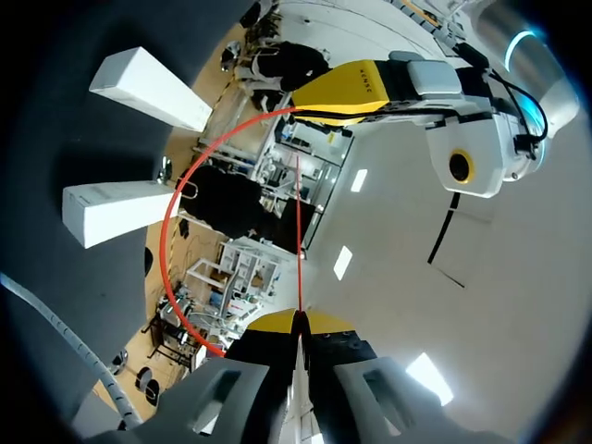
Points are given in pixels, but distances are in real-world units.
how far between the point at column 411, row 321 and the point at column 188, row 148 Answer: I'd say 2.805 meters.
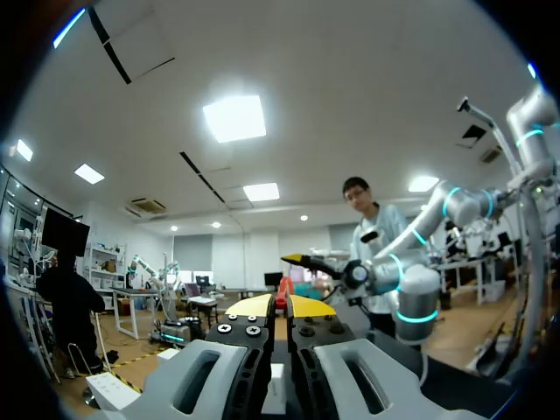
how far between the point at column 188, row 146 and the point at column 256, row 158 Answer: I'd say 0.966 meters.
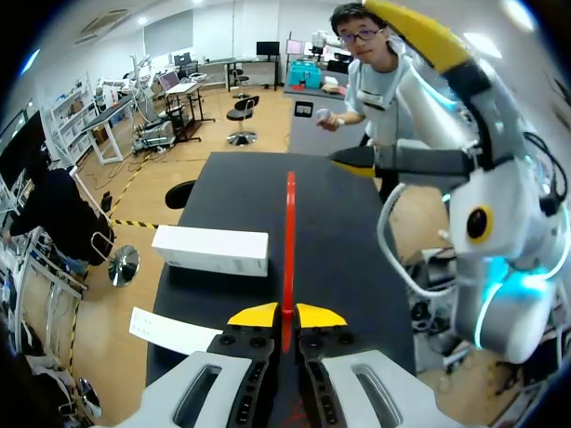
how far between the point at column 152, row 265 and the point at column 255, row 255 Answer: I'd say 1.316 meters.
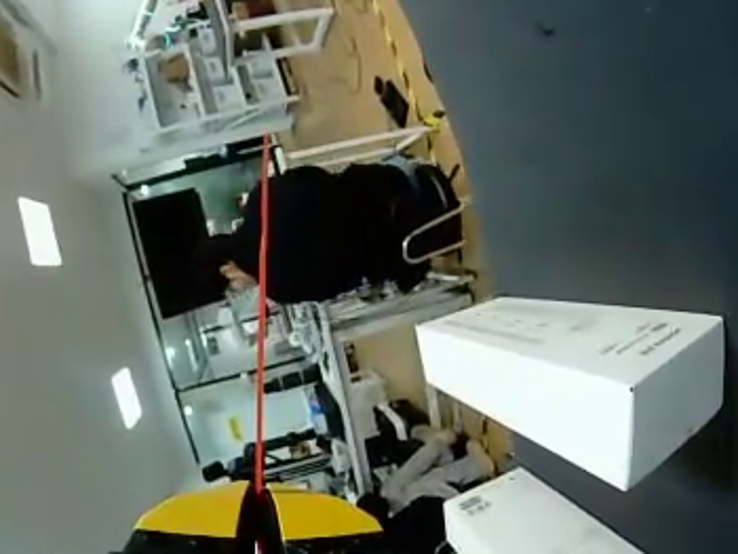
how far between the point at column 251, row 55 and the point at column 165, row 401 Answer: I'd say 4.525 meters.
